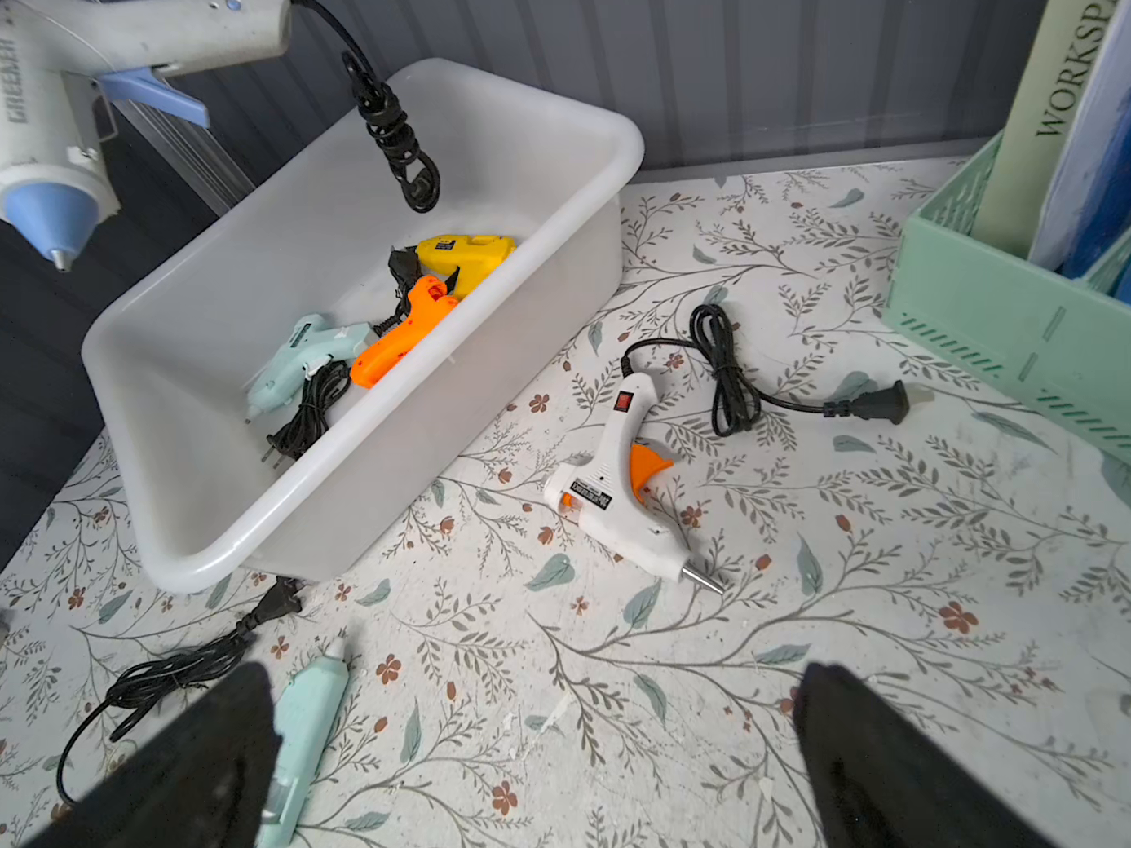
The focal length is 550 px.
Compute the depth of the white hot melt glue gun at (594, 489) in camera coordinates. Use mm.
Close to 359 mm.
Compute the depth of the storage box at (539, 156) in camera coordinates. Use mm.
Close to 467 mm.
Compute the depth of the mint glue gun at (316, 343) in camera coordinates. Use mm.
Close to 522 mm.
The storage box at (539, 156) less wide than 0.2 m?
no
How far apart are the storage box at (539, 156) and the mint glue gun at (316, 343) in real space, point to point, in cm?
Around 26.3 cm, point to point.
